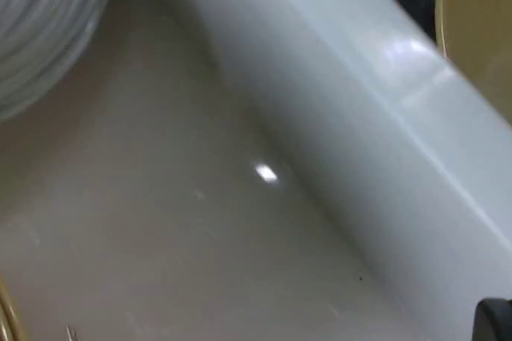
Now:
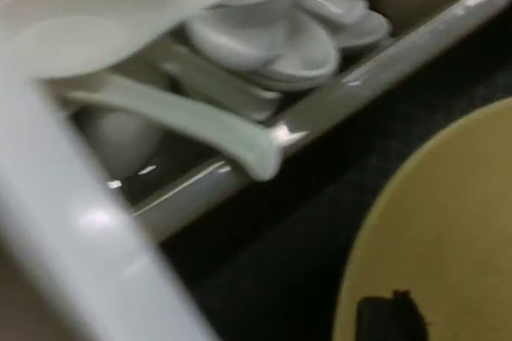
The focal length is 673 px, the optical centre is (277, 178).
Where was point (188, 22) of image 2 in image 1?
out of view
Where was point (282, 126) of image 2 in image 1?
out of view
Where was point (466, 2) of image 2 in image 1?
out of view
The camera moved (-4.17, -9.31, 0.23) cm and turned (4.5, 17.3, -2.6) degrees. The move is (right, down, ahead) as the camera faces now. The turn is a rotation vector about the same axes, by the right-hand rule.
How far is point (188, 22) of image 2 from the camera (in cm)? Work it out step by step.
In image 1: out of view, so can't triangulate
Estimated depth ≈ 26.8 cm
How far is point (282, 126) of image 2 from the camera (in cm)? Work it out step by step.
In image 1: out of view, so can't triangulate
Estimated depth ≈ 24.2 cm
